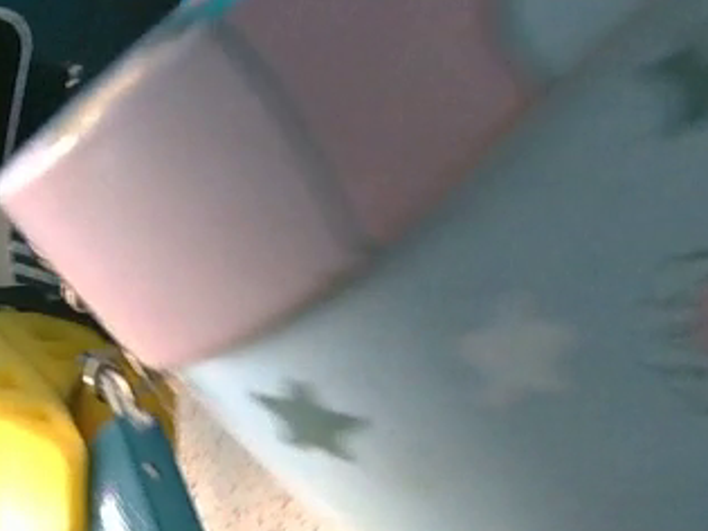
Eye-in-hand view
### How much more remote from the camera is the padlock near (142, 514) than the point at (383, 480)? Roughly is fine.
by 0.05 metres

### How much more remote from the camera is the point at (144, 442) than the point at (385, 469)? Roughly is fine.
by 0.05 metres

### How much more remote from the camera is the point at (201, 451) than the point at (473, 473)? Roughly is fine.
by 0.31 metres

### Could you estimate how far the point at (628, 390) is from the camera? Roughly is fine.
It's 0.06 metres away.

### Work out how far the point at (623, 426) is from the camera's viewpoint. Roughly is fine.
Depth: 0.06 metres.

